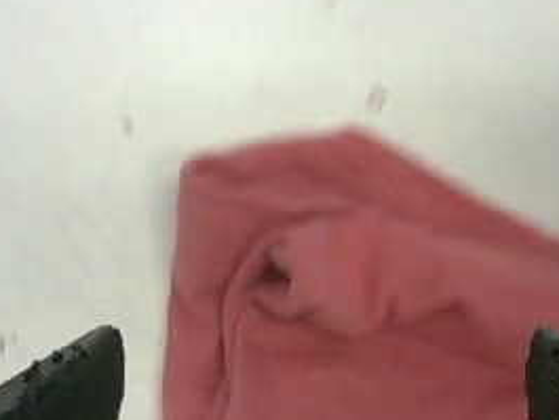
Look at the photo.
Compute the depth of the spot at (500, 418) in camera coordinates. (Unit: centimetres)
28.5 cm or so.
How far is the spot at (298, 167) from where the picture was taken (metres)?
The camera is 0.314 m from the spot at (298, 167).
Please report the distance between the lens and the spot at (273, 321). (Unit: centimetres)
The spot at (273, 321) sits about 29.1 cm away.
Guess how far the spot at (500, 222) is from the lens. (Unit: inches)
Roughly 12.5 in.
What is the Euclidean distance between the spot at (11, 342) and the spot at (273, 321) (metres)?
Looks like 0.092 m.
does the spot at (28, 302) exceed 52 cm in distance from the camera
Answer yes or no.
No.
